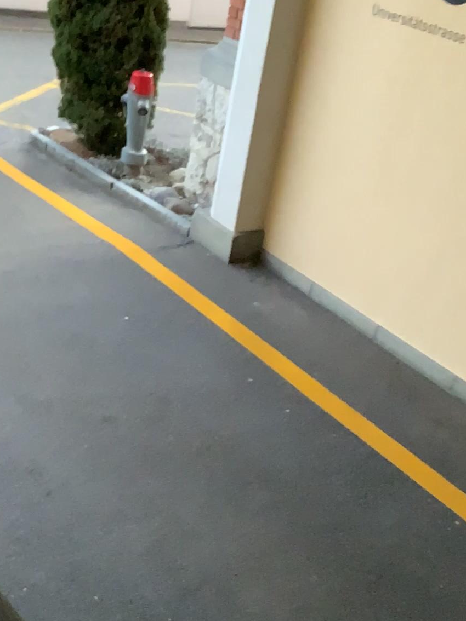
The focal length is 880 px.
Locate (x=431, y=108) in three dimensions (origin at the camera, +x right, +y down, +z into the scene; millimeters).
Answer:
(1066, -1091, 4833)

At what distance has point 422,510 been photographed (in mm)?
3895

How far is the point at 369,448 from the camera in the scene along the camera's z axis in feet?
13.9

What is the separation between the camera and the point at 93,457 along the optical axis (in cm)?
383

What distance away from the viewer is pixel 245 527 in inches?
142

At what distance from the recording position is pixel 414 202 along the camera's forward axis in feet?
16.3

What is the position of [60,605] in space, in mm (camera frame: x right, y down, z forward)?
(-607, 1041, 3040)

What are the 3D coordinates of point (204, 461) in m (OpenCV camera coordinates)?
(-0.13, 0.69, 3.96)

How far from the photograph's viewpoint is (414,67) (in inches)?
193

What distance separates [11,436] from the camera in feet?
12.6

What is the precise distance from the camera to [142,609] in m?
3.09

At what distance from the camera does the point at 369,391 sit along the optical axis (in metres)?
4.71
